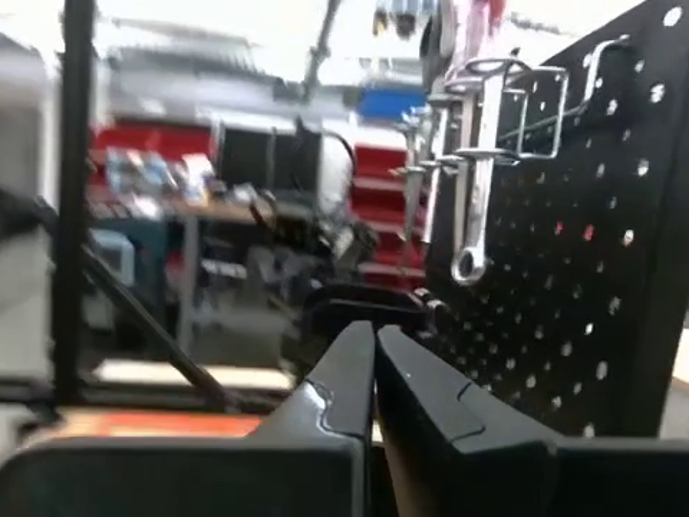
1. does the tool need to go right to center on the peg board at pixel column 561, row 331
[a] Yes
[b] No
a
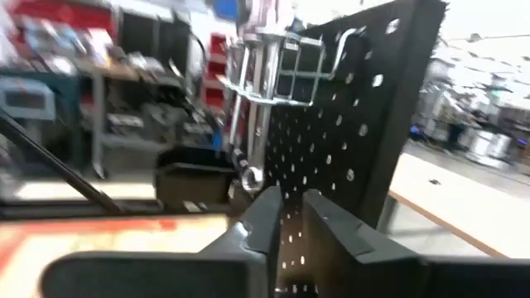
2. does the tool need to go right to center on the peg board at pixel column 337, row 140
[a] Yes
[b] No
a
